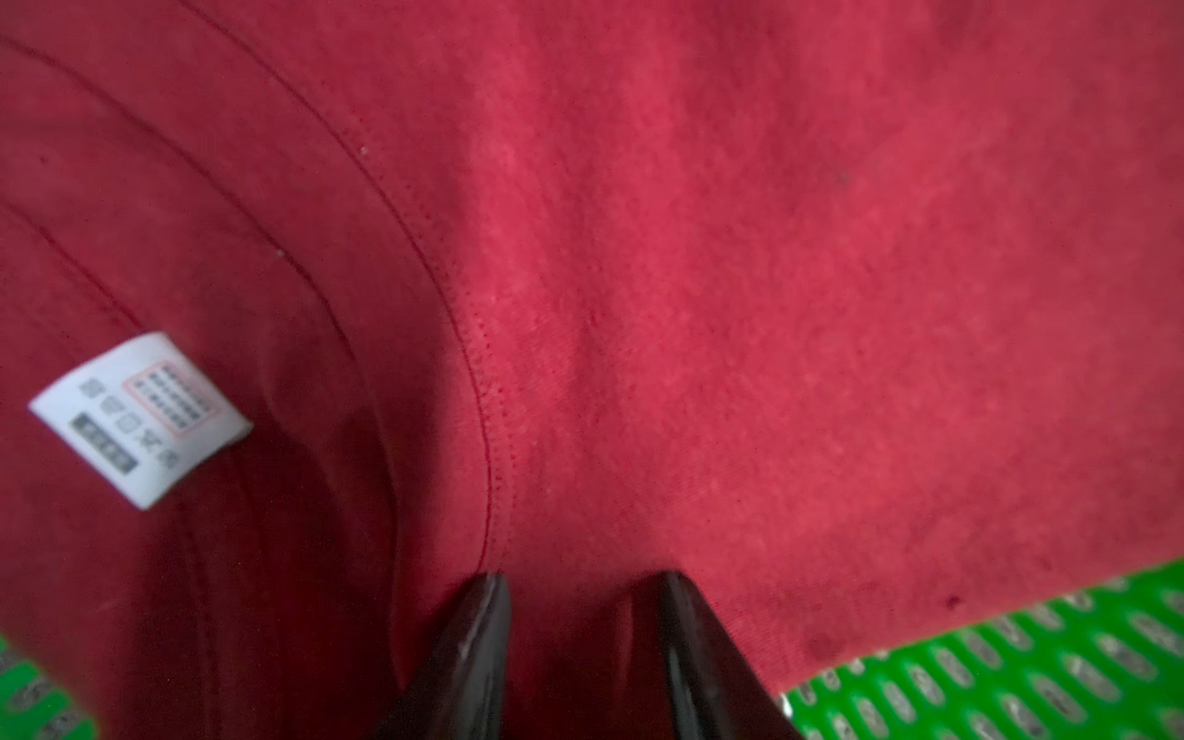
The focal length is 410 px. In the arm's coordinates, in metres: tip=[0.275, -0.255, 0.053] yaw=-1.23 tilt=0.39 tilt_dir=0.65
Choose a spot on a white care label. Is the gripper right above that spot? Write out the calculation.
White care label: pixel (140, 420)
Where the gripper would land: (585, 595)
Error right in the picture ≈ -0.086 m
Error up in the picture ≈ 0.041 m
Picture right, in the arm's axes = (cos(yaw), sin(yaw)) = (cos(-1.23), sin(-1.23)) = (0.334, -0.942)
Picture up, in the arm's axes = (-sin(yaw), cos(yaw)) = (0.942, 0.334)
Move = error right · picture right + error up · picture up = -0.086 · (0.334, -0.942) + 0.041 · (0.942, 0.334) = (0.010, 0.095) m
Goal = tip + move = (0.275, -0.255) + (0.010, 0.095) = (0.285, -0.160) m
Distance to move = √(0.010² + 0.095²) = 0.096 m
Lined up (within 0.02 m)? 0.096 ≥ 0.02, so no
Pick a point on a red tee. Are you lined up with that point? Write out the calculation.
Red tee: pixel (768, 288)
Where the gripper would land: (585, 595)
Error right in the picture ≈ 0.037 m
Error up in the picture ≈ 0.065 m
Picture right, in the arm's axes = (cos(yaw), sin(yaw)) = (cos(-1.23), sin(-1.23)) = (0.334, -0.942)
Picture up, in the arm's axes = (-sin(yaw), cos(yaw)) = (0.942, 0.334)
Move = error right · picture right + error up · picture up = 0.037 · (0.334, -0.942) + 0.065 · (0.942, 0.334) = (0.074, -0.013) m
Goal = tip + move = (0.275, -0.255) + (0.074, -0.013) = (0.349, -0.268) m
Distance to move = √(0.074² + (-0.013)²) = 0.075 m
Lined up (within 0.02 m)? 0.075 ≥ 0.02, so no
